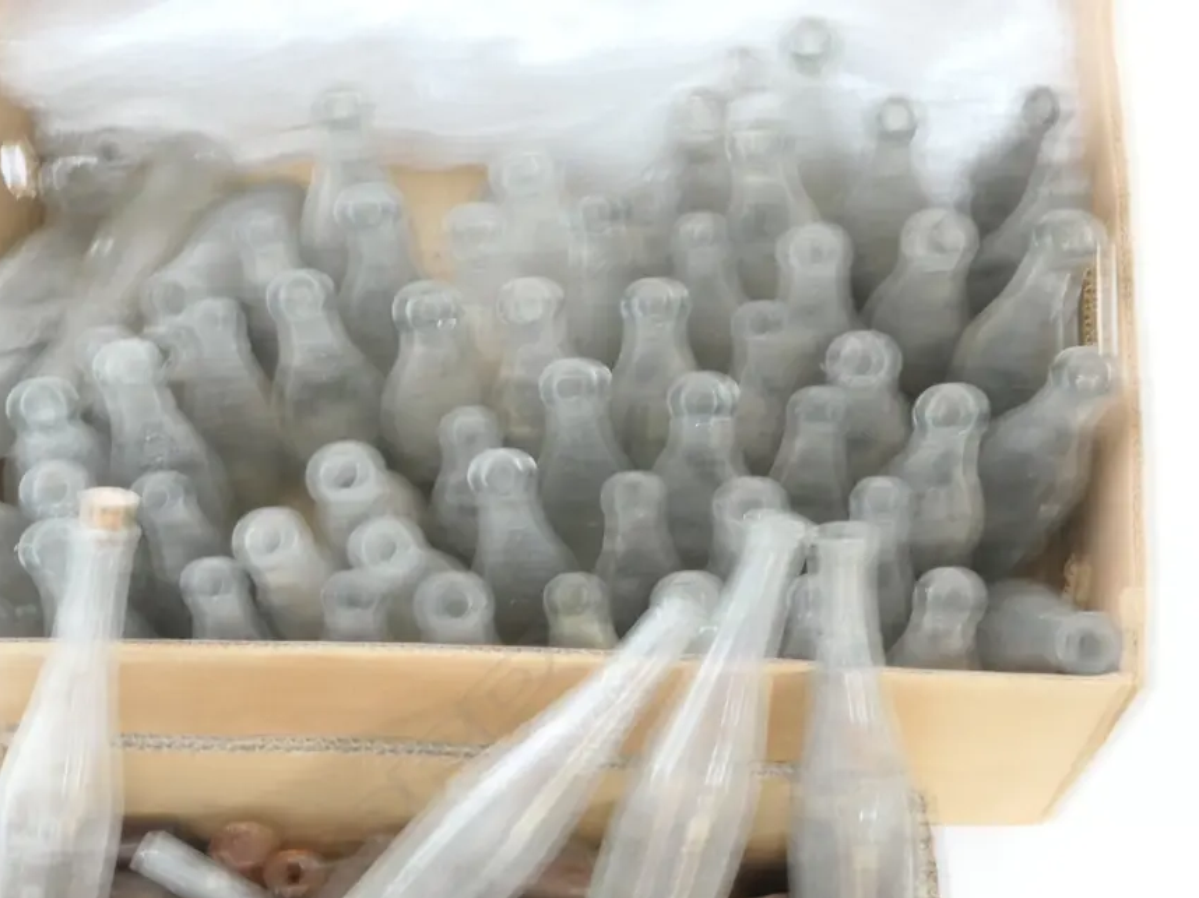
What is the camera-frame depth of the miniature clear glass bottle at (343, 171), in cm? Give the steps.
Opposite edges: (356, 91), (333, 280)
Physical size across the line of sight ≈ 7.7 cm
Size in the image = √((356 − 333)² + (280 − 91)²) = 190 px
Focal length ≈ 2980 px
Distance from the camera = focal length × physical size ÷ size in the image = 2980 × 7.7 ÷ 190 = 120.8 cm
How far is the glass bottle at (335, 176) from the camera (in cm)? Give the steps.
Opposite edges: (355, 91), (333, 279)
Physical size across the line of sight ≈ 7.7 cm
Size in the image = √((355 − 333)² + (279 − 91)²) = 189 px
Distance from the camera = focal length × physical size ÷ size in the image = 2980 × 7.7 ÷ 189 = 121.4 cm
